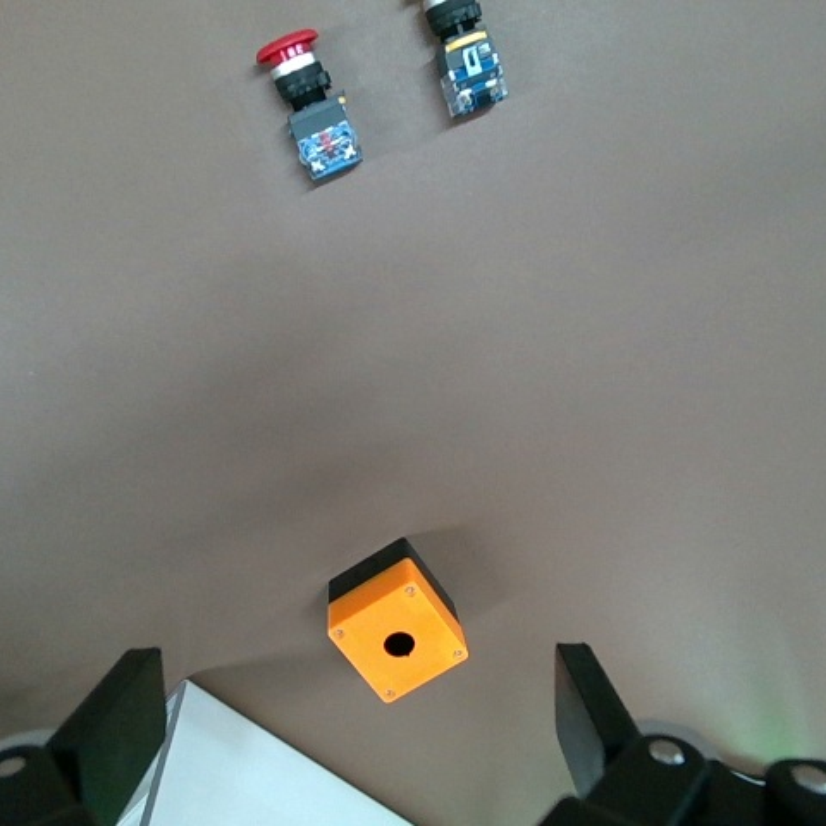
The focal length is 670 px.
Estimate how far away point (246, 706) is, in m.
0.544
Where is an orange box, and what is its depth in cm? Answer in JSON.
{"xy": [393, 623], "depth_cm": 46.0}
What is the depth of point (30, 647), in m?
0.508
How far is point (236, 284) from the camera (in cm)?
43.6
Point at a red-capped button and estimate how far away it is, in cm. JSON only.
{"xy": [293, 43], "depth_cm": 36.7}
